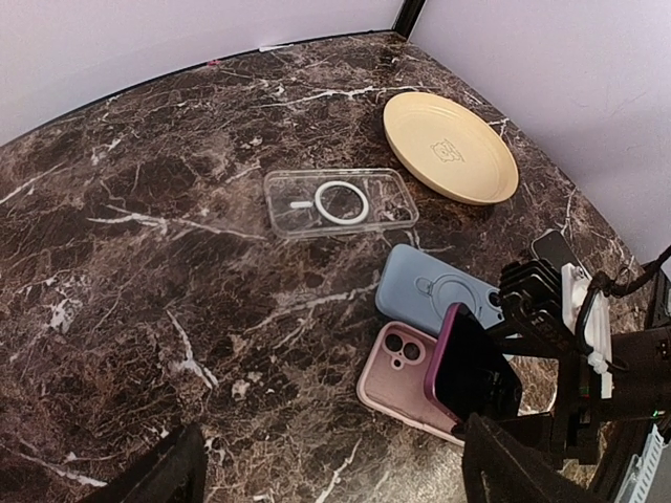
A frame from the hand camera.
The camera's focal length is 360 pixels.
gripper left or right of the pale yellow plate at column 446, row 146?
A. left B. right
A. left

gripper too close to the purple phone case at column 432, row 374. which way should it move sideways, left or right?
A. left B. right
A. left

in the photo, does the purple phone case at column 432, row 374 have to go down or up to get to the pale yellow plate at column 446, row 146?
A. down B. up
B. up

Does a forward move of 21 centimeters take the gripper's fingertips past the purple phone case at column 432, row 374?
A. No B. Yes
B. Yes

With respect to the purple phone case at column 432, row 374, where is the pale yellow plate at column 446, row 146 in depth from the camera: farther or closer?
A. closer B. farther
B. farther

